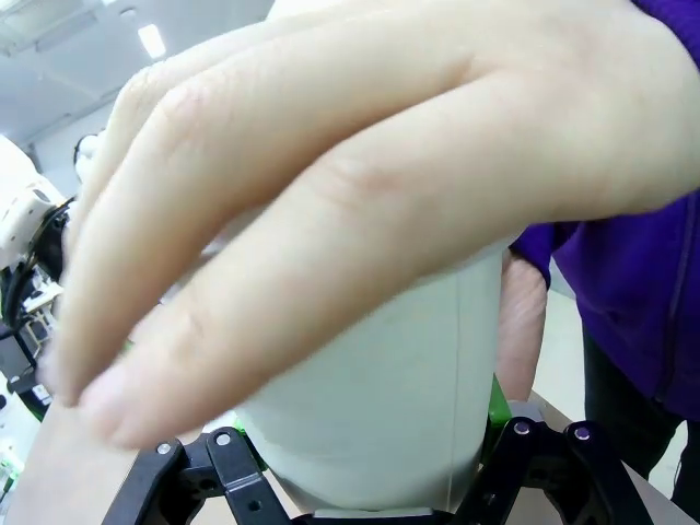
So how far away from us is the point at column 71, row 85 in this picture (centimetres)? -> about 350.6 cm
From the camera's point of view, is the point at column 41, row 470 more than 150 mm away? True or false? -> true
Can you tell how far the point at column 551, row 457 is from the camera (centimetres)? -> about 8.5 cm
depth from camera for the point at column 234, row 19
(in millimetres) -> about 4077 mm
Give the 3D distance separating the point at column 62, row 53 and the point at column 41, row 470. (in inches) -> about 149.2 in
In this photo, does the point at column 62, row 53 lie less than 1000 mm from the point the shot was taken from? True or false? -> false
